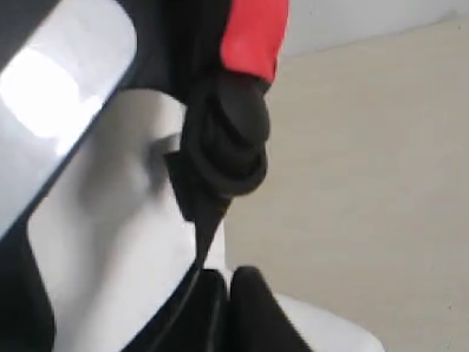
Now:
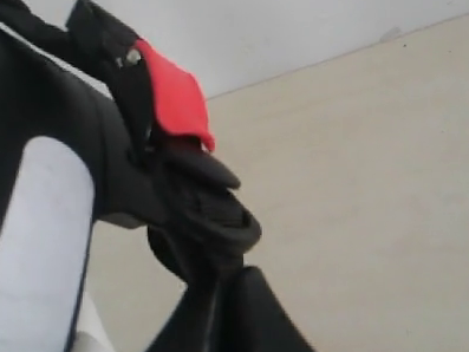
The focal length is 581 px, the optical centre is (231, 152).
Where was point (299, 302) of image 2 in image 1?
[340, 238]
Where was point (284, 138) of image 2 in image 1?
[339, 99]
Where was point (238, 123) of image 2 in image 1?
[295, 84]
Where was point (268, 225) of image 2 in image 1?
[317, 172]
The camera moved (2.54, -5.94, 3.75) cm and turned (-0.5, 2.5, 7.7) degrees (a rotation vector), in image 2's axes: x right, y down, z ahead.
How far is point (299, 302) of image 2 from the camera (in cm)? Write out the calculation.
In image 1: (340, 238)
Lens distortion: small
Corrected for the turn = (340, 238) rotated by (0.5, -2.5, -7.7) degrees = (324, 219)
Parallax in y = 219 - 302 = -83 px
Pixels from centre = 219 - 152 = 67 px
Depth = (focal length × move down - pixels from centre × move ahead) / parallax = (581 × (-5.94) - 67 × 3.75) / (-83) = (-3451.14 - 251.25) / (-83) = -3702.39 / (-83) = 44.6 cm
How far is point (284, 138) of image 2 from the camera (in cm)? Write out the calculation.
In image 1: (339, 99)
Lens distortion: small
Corrected for the turn = (339, 99) rotated by (0.5, -2.5, -7.7) degrees = (305, 82)
Parallax in y = 82 - 138 = -56 px
Pixels from centre = 82 - 152 = -70 px
Depth = (focal length × move down - pixels from centre × move ahead) / parallax = (581 × (-5.94) - (-70) × 3.75) / (-56) = (-3451.14 - (-262.5)) / (-56) = -3188.64 / (-56) = 56.9 cm
